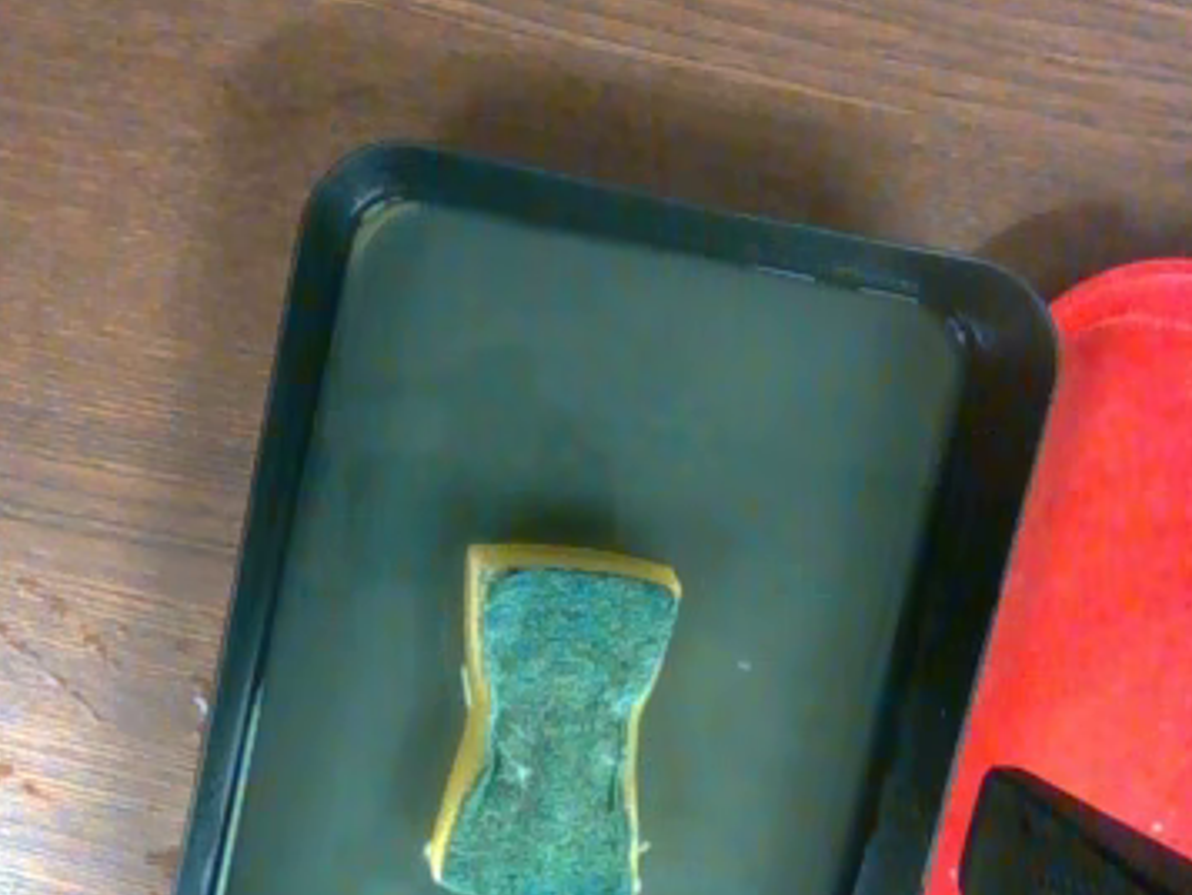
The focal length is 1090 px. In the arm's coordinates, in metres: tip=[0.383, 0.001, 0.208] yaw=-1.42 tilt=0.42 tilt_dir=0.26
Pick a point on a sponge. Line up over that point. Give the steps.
Sponge: pixel (539, 846)
Going straight down, the gripper lands at: (474, 553)
Error right in the picture ≈ 0.019 m
Error up in the picture ≈ -0.078 m
Picture right, in the arm's axes = (cos(yaw), sin(yaw)) = (cos(-1.42), sin(-1.42)) = (0.150, -0.989)
Picture up, in the arm's axes = (-sin(yaw), cos(yaw)) = (0.989, 0.150)
Move = error right × picture right + error up × picture up = 0.019 × (0.150, -0.989) + (-0.078) × (0.989, 0.150) = (-0.074, -0.030) m
New position = tip + move = (0.383, 0.001) + (-0.074, -0.030) = (0.309, -0.029) m
Distance to move = √((-0.074)² + (-0.030)²) = 0.080 m
Lined up before moving (within 0.02 m)? 0.080 ≥ 0.02, so no
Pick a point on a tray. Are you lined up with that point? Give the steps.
Tray: pixel (722, 395)
Going straight down, the gripper lands at: (474, 553)
Error right in the picture ≈ 0.069 m
Error up in the picture ≈ 0.043 m
Picture right, in the arm's axes = (cos(yaw), sin(yaw)) = (cos(-1.42), sin(-1.42)) = (0.150, -0.989)
Picture up, in the arm's axes = (-sin(yaw), cos(yaw)) = (0.989, 0.150)
Move = error right × picture right + error up × picture up = 0.069 × (0.150, -0.989) + 0.043 × (0.989, 0.150) = (0.053, -0.062) m
New position = tip + move = (0.383, 0.001) + (0.053, -0.062) = (0.436, -0.061) m
Distance to move = √(0.053² + (-0.062)²) = 0.082 m
Lined up (within 0.02 m)? 0.082 ≥ 0.02, so no
